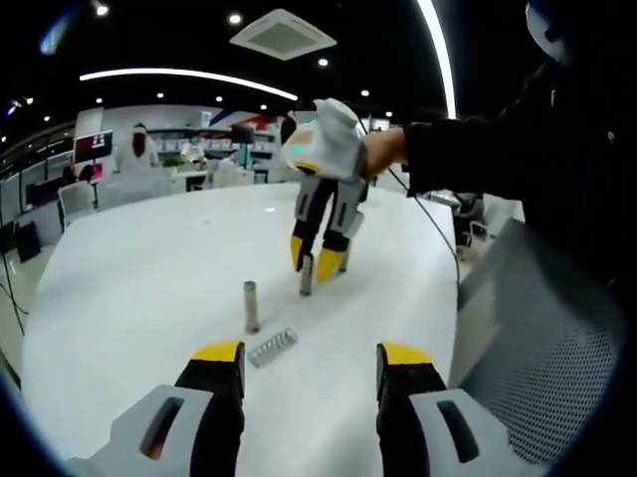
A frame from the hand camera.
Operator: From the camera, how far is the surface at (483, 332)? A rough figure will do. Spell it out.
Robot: One hundred ninety-six millimetres
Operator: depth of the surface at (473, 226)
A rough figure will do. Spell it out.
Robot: Two thousand three hundred fifty millimetres
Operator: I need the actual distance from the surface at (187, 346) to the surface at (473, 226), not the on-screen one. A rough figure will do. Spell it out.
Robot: Three thousand two hundred thirty-five millimetres
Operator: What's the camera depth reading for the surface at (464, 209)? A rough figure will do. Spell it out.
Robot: Two thousand three hundred seventy-five millimetres
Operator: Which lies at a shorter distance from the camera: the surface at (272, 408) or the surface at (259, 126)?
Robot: The surface at (272, 408)
